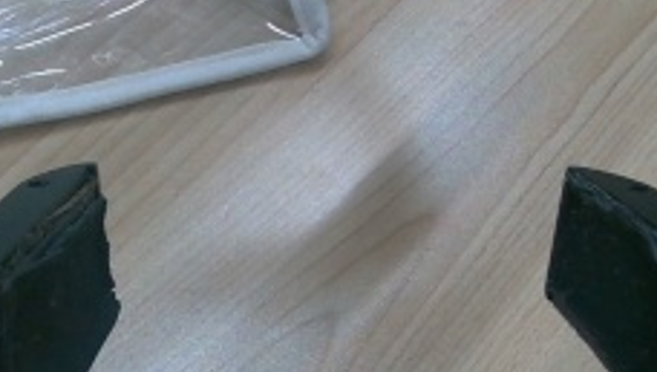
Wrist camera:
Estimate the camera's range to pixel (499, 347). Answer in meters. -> 0.157m
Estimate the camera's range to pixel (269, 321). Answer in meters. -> 0.158m
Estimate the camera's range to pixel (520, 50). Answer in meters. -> 0.205m
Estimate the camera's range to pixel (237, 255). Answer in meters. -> 0.167m
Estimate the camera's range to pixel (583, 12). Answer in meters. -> 0.214m
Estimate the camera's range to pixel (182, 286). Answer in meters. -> 0.162m
